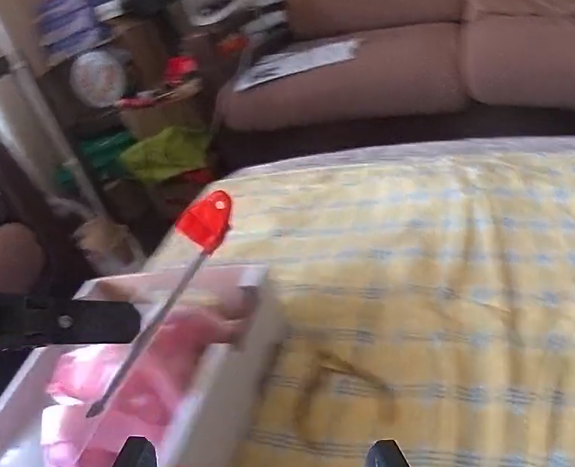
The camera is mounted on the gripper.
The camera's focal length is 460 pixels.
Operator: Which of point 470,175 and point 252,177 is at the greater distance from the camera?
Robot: point 252,177
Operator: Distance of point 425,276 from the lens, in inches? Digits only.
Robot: 14.0
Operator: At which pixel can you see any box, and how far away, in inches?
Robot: 225,398, 10.6 inches
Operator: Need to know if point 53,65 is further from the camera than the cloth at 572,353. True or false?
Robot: True
